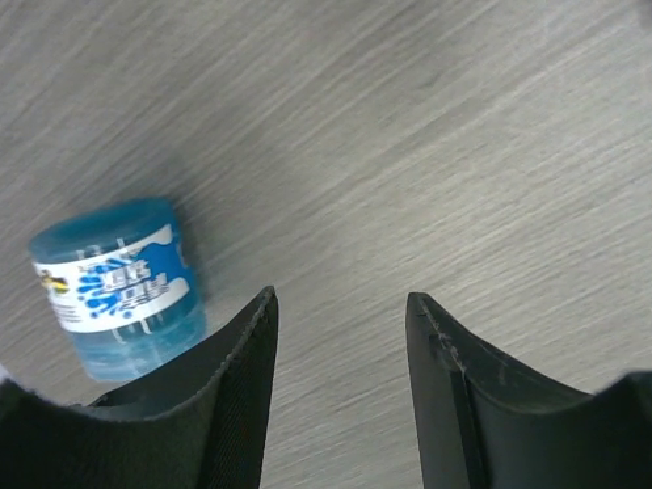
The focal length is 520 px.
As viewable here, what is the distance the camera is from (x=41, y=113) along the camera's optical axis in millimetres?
273

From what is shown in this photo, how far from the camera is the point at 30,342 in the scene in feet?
1.145

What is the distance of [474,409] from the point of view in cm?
7.2

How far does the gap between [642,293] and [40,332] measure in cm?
35.3

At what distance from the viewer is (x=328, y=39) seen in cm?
22.2

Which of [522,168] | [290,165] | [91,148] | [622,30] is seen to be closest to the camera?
[622,30]

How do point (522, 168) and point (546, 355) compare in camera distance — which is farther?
point (546, 355)

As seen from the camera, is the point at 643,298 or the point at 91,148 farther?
the point at 91,148

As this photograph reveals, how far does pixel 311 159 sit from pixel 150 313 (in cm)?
10.4

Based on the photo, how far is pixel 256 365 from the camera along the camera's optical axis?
0.106m

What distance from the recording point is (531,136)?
8.58 inches

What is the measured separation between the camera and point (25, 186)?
29.5 centimetres

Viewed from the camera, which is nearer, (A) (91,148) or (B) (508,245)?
(B) (508,245)

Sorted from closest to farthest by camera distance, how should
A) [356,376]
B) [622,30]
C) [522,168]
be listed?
[622,30], [522,168], [356,376]

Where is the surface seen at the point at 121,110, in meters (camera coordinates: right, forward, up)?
(-0.102, 0.261, 0.067)

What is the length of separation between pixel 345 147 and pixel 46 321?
0.230 m

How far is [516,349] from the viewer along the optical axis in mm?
264

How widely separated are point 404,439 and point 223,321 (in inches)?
5.07

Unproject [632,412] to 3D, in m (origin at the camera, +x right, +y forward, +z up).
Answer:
(0.023, 0.038, -0.013)

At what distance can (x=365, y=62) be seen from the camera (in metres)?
0.222

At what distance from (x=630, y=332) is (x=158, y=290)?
8.98 inches

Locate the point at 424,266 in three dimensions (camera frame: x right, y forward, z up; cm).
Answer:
(5.0, 25.7, -1.1)

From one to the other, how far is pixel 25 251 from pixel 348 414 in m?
0.216
